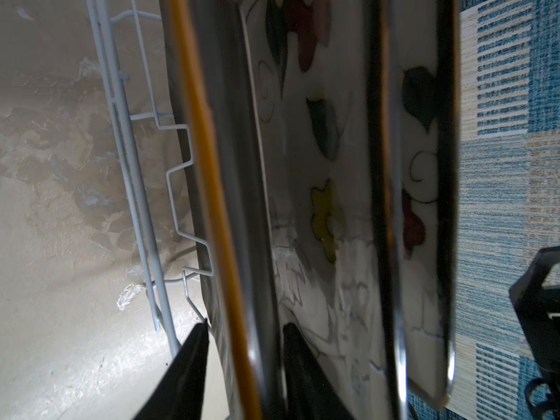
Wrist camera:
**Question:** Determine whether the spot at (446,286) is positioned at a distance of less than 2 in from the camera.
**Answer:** No.

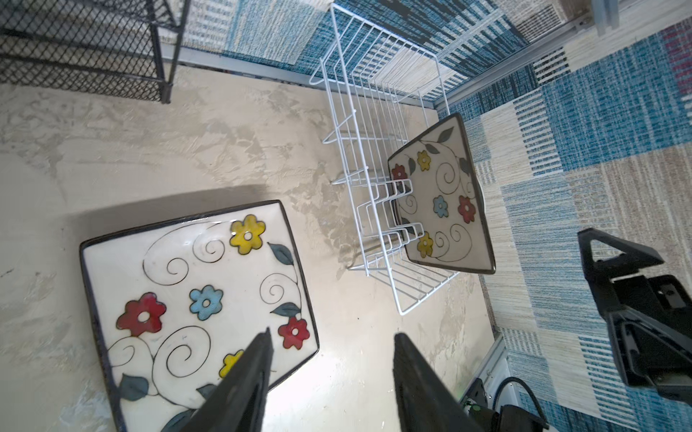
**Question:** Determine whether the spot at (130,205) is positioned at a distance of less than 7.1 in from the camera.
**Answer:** No.

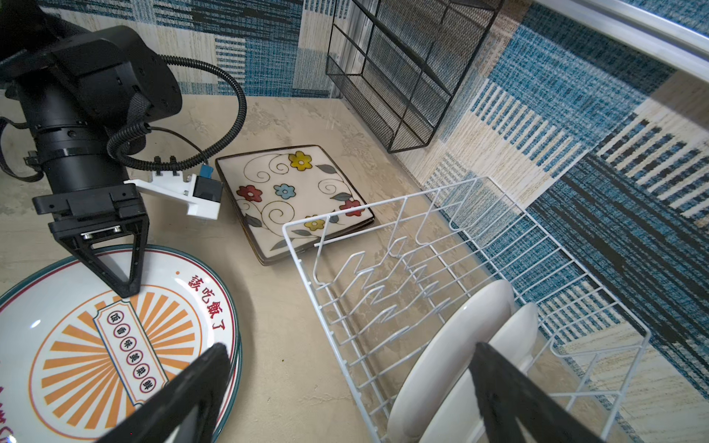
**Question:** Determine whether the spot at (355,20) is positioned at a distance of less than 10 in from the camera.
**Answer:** No.

